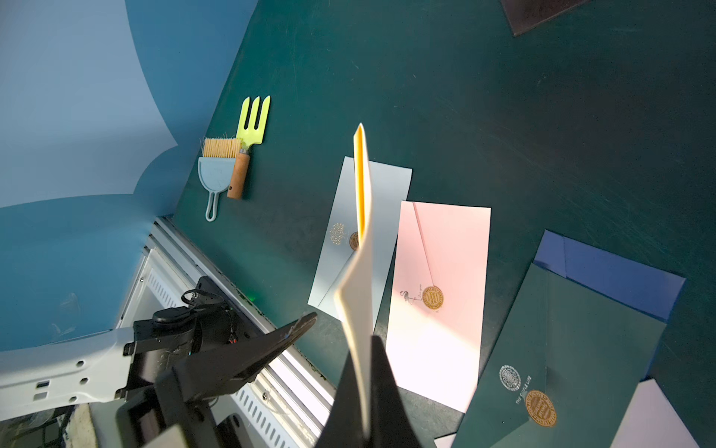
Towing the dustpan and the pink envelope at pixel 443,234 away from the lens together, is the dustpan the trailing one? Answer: no
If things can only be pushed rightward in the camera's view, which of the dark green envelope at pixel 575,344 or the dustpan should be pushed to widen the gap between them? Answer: the dark green envelope
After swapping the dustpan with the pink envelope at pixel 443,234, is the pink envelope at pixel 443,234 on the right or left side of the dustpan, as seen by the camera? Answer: left
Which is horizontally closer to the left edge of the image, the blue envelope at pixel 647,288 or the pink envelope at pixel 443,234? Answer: the pink envelope
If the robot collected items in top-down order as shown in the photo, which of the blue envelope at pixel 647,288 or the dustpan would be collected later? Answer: the blue envelope
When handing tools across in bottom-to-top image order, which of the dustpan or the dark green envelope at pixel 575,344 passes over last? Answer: the dustpan
